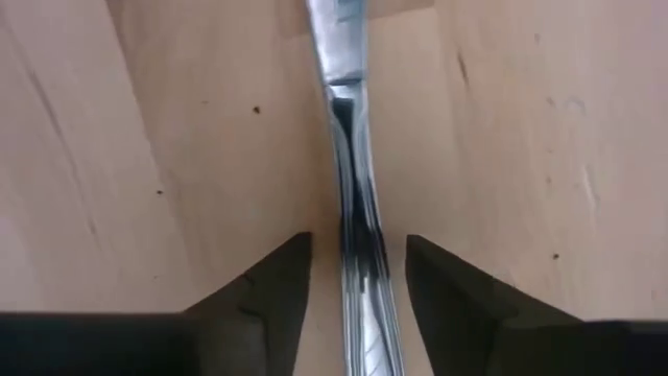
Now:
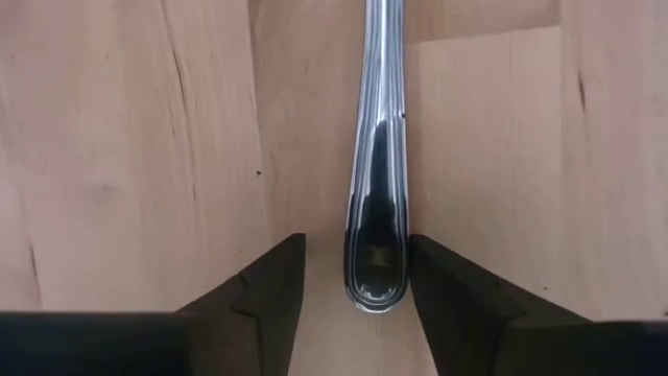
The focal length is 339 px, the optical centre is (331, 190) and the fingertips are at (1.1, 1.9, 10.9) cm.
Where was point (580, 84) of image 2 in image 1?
[461, 62]
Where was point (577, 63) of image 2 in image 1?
[456, 44]
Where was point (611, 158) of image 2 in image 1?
[496, 128]
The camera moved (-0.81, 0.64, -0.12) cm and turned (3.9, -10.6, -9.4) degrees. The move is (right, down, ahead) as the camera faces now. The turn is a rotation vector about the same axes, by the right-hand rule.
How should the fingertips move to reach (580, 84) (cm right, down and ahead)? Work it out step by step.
Same point in image 1: (461, 62)
Lens distortion: small, but the shift is too small to rely on once the turn is undone
Depth ≈ 9.2 cm
Right of the camera ≈ 6.9 cm
Down from the camera ≈ -2.9 cm
Offset = (right, down, depth) - fingertips = (6.9, -2.9, 9.2) - (1.1, 1.9, 10.9) = (5.8, -4.8, -1.7) cm
Between the fingers? no
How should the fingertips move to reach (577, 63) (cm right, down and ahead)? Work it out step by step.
Same point in image 1: (456, 44)
Lens distortion: small, but the shift is too small to rely on once the turn is undone
Depth ≈ 9.1 cm
Right of the camera = (x - centre x) × depth / focal length = (577 - 331) × 9.1 / 339 = 6.6 cm
Down from the camera = (y - centre y) × depth / focal length = (63 - 190) × 9.1 / 339 = -3.4 cm
Offset = (right, down, depth) - fingertips = (6.6, -3.4, 9.1) - (1.1, 1.9, 10.9) = (5.5, -5.3, -1.8) cm
Between the fingers? no
